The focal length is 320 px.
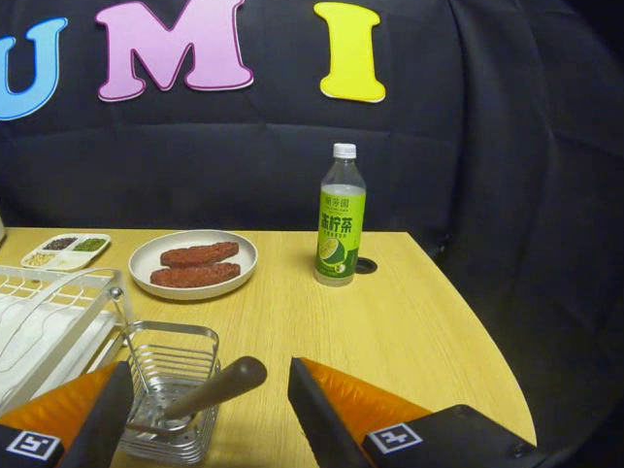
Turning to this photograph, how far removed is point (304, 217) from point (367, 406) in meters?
0.647

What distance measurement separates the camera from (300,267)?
50.5cm

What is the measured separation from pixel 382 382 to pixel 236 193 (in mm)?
539

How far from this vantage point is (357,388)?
11.4 cm

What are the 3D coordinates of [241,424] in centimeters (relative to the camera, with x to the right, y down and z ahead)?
(-4.5, 18.1, 21.5)

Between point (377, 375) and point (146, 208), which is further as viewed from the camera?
point (146, 208)

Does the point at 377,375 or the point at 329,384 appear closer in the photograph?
the point at 329,384

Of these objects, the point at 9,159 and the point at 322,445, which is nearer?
the point at 322,445

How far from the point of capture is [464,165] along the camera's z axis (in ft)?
2.520

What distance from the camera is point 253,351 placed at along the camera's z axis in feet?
1.012

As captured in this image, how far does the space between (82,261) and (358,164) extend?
2.010 feet

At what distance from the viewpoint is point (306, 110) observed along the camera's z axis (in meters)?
0.641

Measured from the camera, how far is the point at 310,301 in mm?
412

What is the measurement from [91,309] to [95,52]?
0.654 metres

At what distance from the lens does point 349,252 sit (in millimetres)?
435

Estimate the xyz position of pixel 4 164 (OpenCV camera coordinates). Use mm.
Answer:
(-757, -221, 505)

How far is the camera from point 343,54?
0.608m

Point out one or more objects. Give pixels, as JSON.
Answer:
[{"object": "small wire basket", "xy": [172, 391]}]
